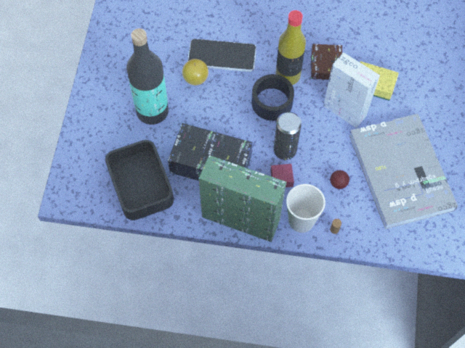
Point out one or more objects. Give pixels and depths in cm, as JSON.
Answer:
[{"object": "block", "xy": [283, 173], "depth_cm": 171.0}, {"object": "tray", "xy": [139, 180], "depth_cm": 173.0}]

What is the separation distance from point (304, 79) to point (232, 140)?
267 millimetres

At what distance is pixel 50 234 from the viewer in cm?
268.3

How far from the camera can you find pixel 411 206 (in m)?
1.68

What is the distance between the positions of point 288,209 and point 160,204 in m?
0.28

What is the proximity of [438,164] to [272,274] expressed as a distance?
1024 millimetres

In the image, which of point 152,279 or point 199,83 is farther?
point 152,279

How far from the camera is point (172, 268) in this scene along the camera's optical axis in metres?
2.63

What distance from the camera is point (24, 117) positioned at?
2874 millimetres

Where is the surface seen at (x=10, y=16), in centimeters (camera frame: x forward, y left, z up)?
(306.4, 86.9, 61.9)

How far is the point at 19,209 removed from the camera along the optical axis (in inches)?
107.13

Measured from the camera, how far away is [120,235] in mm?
2682

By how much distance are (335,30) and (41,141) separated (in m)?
1.34

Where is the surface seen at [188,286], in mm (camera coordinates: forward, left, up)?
(2609, 147, -374)

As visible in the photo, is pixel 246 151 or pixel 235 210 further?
pixel 246 151

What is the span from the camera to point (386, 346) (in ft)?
8.29

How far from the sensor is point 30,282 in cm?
261.2
